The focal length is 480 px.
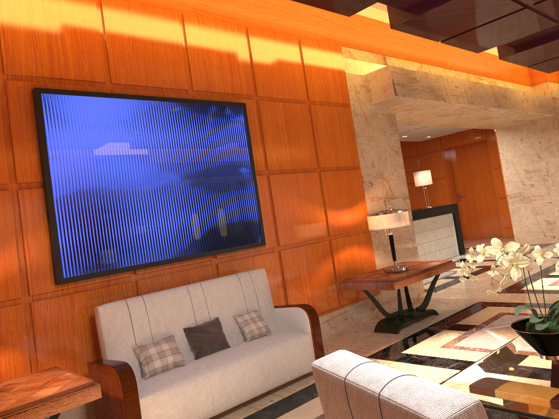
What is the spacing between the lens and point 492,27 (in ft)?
19.2

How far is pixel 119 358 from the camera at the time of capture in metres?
3.43

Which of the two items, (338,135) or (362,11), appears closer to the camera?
(338,135)

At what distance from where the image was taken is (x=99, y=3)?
4.08 meters

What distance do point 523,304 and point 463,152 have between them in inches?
353

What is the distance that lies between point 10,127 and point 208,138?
166 cm

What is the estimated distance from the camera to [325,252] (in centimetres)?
547

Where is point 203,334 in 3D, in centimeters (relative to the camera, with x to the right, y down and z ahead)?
(-59, 114, 380)

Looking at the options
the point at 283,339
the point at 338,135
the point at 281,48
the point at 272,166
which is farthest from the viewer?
the point at 338,135

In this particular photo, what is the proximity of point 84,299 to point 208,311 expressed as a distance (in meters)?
0.97

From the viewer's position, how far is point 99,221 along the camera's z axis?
3.73 m

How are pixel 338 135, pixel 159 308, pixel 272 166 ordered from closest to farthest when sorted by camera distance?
pixel 159 308
pixel 272 166
pixel 338 135

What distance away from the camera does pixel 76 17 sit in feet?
12.8

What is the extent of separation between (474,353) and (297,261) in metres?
1.91

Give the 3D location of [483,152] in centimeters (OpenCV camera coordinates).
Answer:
(565, -104, 1340)

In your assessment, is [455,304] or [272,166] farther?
[455,304]

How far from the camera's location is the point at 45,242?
3.50 meters

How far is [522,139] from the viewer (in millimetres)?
11041

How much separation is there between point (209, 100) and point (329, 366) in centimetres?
366

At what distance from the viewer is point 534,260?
233 cm

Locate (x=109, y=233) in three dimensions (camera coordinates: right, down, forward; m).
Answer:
(-1.32, 0.34, 3.78)

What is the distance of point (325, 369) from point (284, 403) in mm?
2566

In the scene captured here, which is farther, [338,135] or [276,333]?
[338,135]
